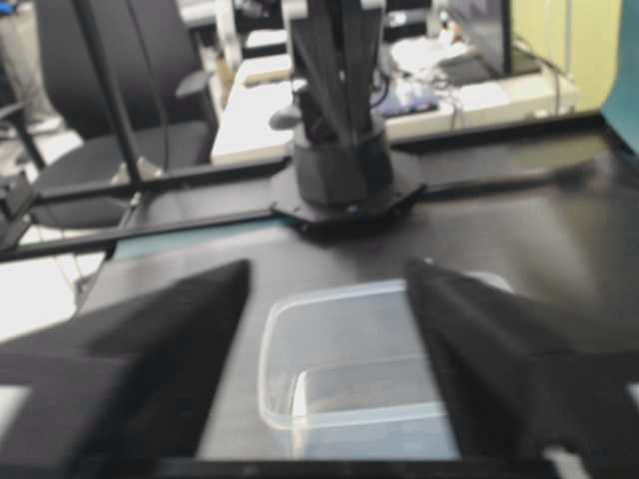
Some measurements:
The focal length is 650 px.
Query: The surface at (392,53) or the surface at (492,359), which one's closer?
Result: the surface at (492,359)
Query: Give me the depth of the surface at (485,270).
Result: 633 mm
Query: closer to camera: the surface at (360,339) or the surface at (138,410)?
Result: the surface at (138,410)
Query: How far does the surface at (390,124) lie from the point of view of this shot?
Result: 1089 mm
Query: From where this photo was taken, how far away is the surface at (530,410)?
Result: 82 mm
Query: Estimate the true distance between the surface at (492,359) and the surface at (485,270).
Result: 555 mm
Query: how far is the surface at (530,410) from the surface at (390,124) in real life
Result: 1037 mm
